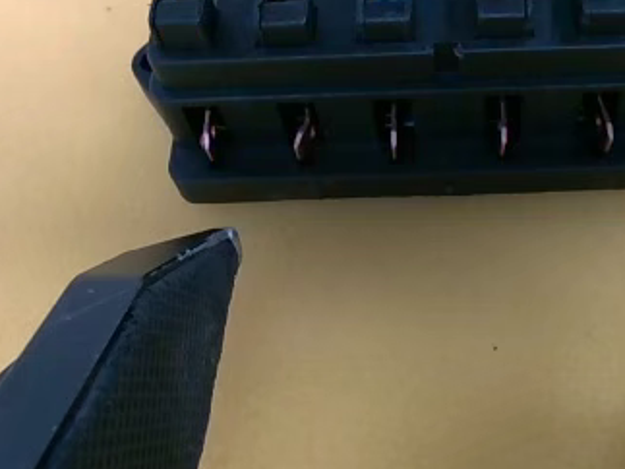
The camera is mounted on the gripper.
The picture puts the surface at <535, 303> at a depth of 116 mm.
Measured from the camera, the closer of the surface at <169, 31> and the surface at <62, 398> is the surface at <62, 398>.
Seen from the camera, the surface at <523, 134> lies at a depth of 120 mm.
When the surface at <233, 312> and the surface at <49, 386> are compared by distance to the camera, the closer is the surface at <49, 386>.
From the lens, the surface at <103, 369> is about 68 mm away.
